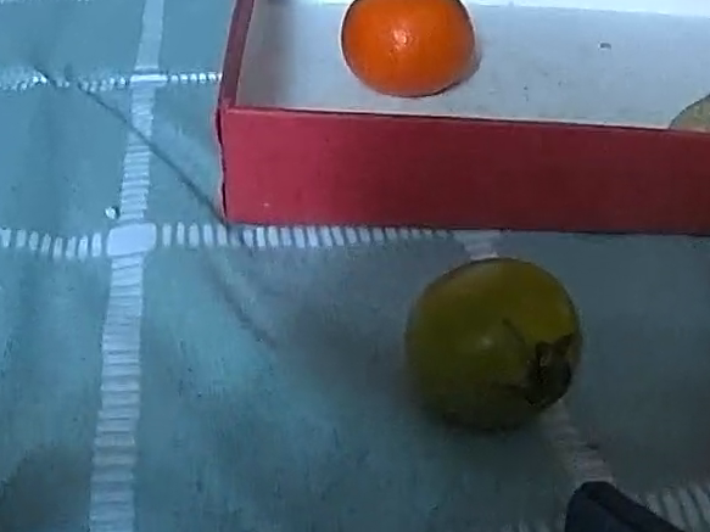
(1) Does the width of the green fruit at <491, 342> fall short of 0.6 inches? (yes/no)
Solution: no
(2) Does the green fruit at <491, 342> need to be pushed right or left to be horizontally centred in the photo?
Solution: left
